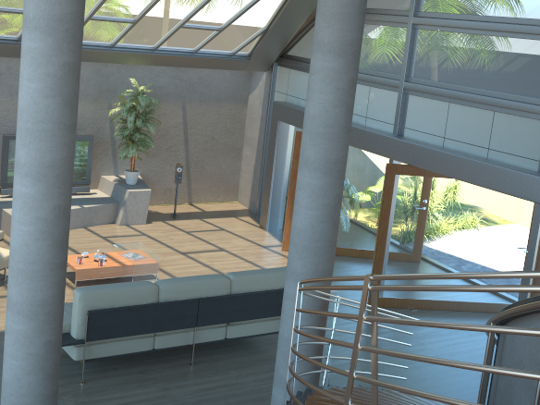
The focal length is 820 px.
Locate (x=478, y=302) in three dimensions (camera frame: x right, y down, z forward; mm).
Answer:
(2855, 1368, 11583)

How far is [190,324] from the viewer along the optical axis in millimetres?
8634

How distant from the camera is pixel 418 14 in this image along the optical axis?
1107 cm

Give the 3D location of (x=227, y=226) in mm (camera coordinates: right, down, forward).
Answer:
(-752, 415, 14600)

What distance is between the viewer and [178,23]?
1251 cm

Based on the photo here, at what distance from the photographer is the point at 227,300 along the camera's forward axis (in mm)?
8832

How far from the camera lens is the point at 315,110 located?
6.38 meters

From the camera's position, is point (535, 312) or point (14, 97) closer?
point (535, 312)

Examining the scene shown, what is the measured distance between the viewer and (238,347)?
9.40 meters

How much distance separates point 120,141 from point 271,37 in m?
3.40

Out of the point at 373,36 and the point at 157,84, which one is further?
the point at 157,84

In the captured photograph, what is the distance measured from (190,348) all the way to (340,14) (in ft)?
14.8

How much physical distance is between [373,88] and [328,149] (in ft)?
19.1

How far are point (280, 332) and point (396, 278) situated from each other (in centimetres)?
411

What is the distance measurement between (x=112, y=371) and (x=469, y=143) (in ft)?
16.9

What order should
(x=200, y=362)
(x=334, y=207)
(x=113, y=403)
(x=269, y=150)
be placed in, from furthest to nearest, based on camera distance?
(x=269, y=150)
(x=200, y=362)
(x=113, y=403)
(x=334, y=207)

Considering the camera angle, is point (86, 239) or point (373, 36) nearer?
point (373, 36)

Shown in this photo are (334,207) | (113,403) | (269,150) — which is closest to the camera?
(334,207)

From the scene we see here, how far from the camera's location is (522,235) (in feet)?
37.7

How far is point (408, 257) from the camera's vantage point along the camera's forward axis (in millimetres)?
11239

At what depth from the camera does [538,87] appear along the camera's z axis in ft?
31.1

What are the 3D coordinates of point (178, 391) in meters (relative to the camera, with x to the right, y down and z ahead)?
(-0.90, 1.85, 8.15)

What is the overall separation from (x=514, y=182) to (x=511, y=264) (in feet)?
7.94
